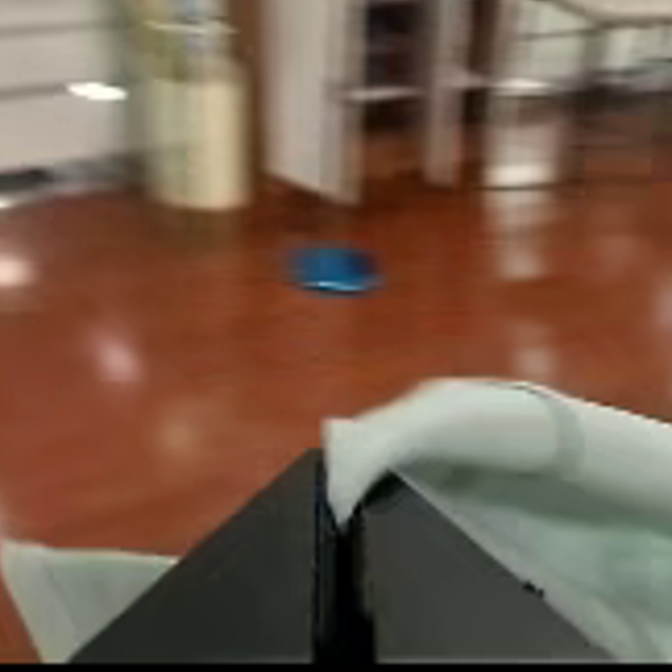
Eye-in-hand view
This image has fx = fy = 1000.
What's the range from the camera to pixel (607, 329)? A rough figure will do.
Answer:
Approx. 201 centimetres
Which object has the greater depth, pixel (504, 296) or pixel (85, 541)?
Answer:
Pixel (504, 296)
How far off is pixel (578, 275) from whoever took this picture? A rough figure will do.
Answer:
Approx. 220 centimetres
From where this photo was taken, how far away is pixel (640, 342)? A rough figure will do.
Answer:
Approx. 197 centimetres
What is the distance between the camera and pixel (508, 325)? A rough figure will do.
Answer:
Approx. 202 centimetres
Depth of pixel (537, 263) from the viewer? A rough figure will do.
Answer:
Approx. 224 centimetres
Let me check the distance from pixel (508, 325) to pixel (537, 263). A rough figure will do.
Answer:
Approx. 29 centimetres
